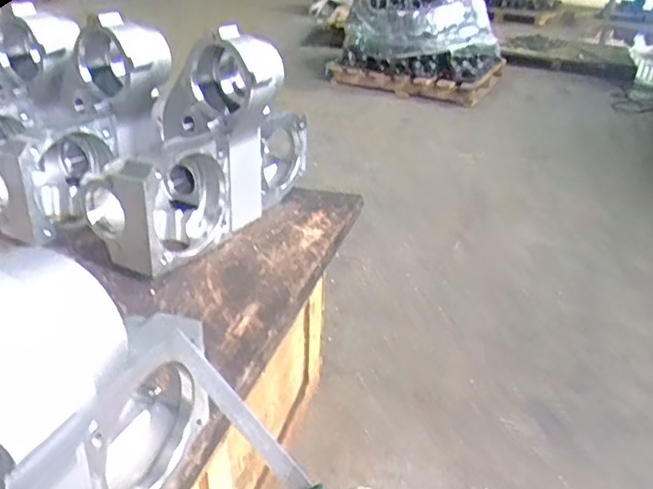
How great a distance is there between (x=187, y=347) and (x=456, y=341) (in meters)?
1.300

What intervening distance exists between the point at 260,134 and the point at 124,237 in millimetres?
300

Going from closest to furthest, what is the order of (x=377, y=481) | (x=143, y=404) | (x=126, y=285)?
(x=143, y=404)
(x=126, y=285)
(x=377, y=481)

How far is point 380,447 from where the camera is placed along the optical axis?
4.250 feet

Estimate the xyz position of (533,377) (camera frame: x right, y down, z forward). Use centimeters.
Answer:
(50.9, 32.6, 148.4)

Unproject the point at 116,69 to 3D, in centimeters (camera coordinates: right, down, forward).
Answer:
(-37.0, -31.0, 106.7)

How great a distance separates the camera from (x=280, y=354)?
46.89 inches

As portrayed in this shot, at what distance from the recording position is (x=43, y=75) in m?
1.052

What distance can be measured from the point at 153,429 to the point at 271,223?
53.3 centimetres

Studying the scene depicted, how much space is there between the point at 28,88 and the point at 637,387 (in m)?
1.489

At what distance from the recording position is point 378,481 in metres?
1.226

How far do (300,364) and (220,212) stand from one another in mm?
444

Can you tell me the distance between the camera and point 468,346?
1.627 meters

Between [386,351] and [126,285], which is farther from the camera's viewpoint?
[386,351]

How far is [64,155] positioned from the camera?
107.7cm

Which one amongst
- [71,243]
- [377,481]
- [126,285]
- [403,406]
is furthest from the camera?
[403,406]

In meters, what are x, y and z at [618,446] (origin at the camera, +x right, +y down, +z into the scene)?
(0.622, 0.432, 1.289)

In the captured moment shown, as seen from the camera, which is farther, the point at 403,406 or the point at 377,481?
the point at 403,406

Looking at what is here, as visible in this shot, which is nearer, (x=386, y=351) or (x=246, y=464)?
(x=246, y=464)

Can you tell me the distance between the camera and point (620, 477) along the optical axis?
1.213m

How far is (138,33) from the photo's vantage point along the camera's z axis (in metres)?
1.029

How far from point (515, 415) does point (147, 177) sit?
988 millimetres

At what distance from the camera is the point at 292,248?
101.5cm
